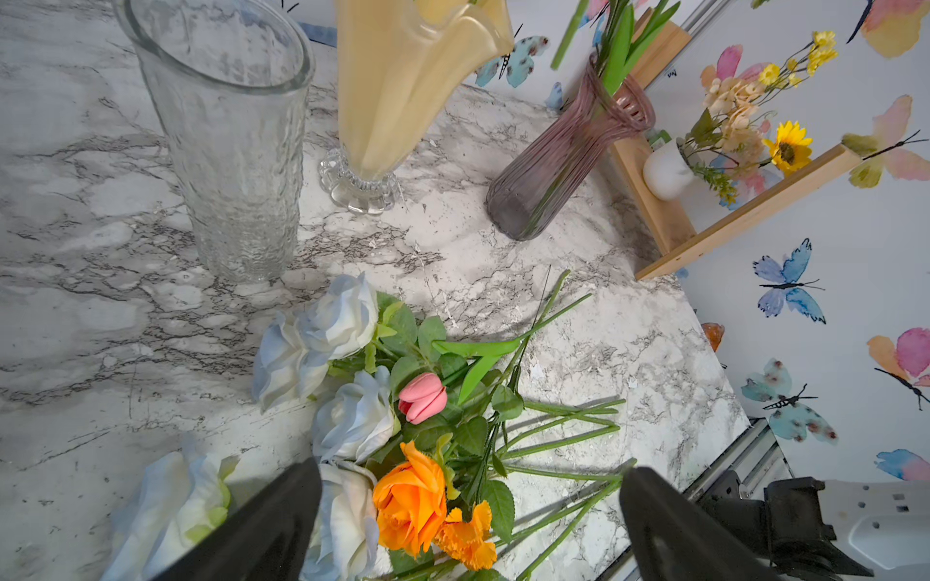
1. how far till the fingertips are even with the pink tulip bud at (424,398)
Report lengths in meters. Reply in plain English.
In the pointing direction, the distance still to close between the jaws and the pink tulip bud at (424,398) is 0.140 meters.
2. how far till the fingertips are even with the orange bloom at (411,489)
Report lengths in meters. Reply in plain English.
In the pointing direction, the distance still to close between the jaws and the orange bloom at (411,489) is 0.081 meters.
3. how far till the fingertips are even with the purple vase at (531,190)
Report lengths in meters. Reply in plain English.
In the pointing direction, the distance still to close between the jaws and the purple vase at (531,190) is 0.358 meters.
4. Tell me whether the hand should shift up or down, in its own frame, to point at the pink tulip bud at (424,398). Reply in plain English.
In the gripper's frame, the vertical direction toward the pink tulip bud at (424,398) is down.
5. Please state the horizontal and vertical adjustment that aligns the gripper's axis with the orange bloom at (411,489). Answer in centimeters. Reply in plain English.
In the end effector's frame, pointing the fingers straight at the orange bloom at (411,489) calls for a shift of 3.9 centimeters left and 12.2 centimeters down.
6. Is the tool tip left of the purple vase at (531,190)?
Yes.
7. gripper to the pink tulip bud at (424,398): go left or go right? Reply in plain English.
With respect to the fingers, the pink tulip bud at (424,398) is located on the left.
